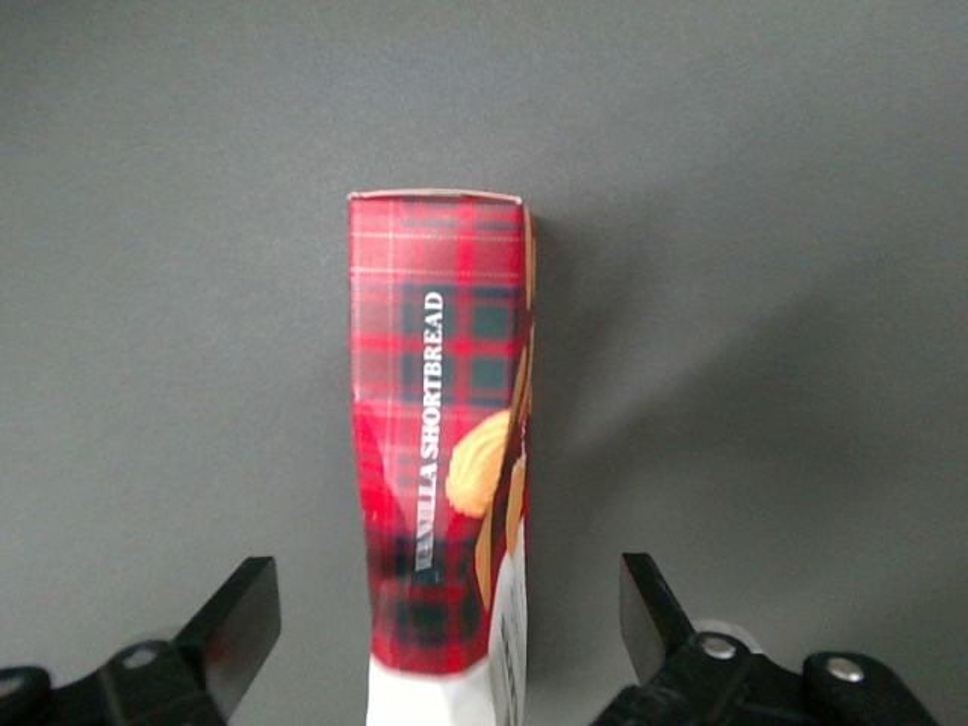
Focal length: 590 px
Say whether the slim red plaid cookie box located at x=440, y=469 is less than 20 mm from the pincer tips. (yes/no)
No
